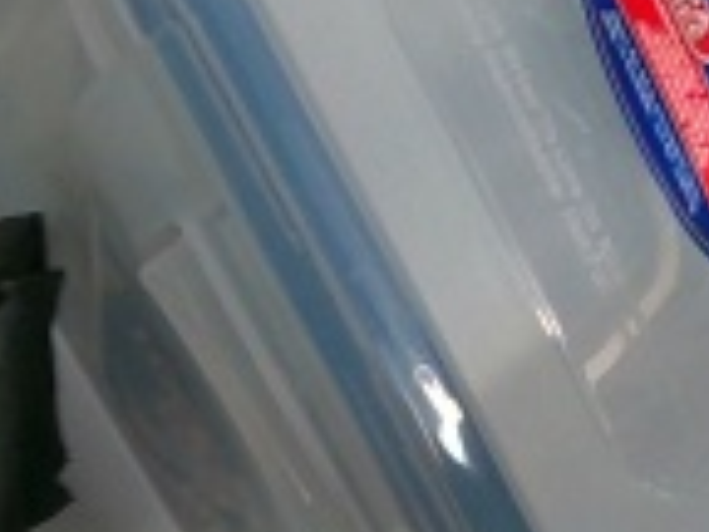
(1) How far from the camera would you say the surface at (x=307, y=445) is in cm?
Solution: 7.8 cm
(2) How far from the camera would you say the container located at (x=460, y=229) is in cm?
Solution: 8.2 cm
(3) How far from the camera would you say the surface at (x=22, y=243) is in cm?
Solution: 8.9 cm
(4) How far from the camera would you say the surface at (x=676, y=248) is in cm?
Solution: 9.9 cm
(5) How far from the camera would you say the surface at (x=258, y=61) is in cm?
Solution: 7.3 cm
